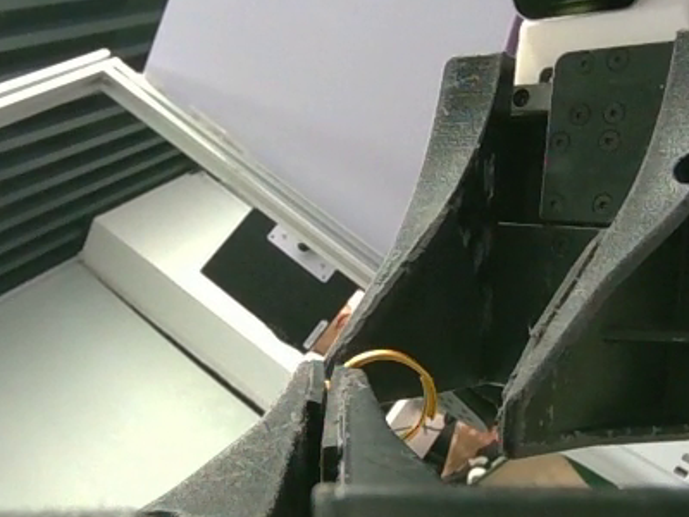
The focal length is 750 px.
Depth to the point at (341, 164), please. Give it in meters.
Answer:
0.860
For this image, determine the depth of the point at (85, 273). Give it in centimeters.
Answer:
412.7
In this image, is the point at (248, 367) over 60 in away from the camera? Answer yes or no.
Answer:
Yes.
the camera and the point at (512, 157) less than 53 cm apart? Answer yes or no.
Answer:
Yes.
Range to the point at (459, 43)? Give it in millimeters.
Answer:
733
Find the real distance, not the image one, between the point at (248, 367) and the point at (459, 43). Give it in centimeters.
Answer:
316.8
